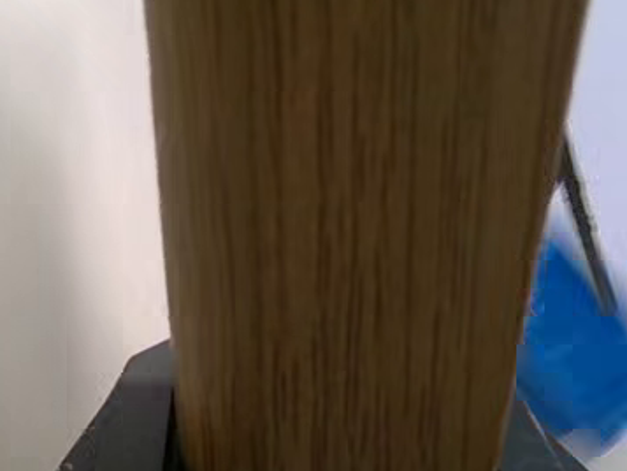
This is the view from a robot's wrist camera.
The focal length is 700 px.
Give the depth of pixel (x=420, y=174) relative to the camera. Approx. 5.5 cm.
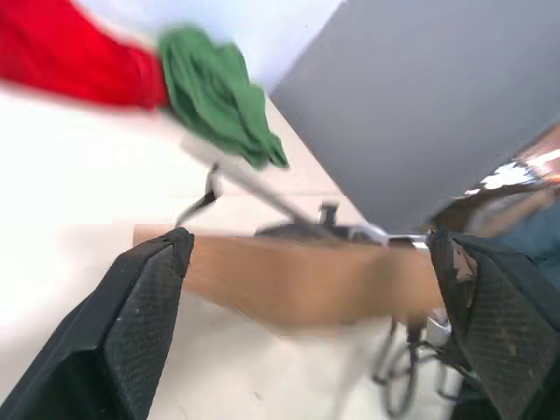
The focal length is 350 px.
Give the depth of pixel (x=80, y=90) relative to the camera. Approx. 37.0 cm.
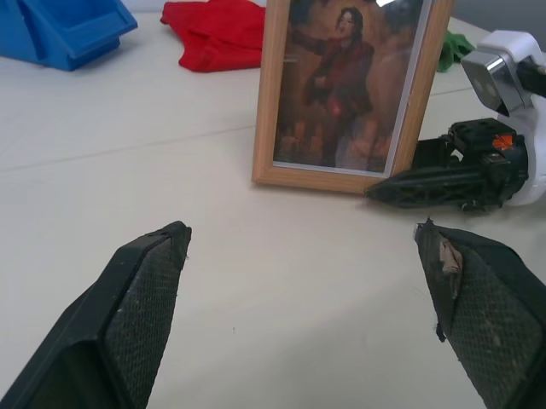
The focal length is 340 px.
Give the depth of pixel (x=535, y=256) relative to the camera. Approx. 22.4 cm.
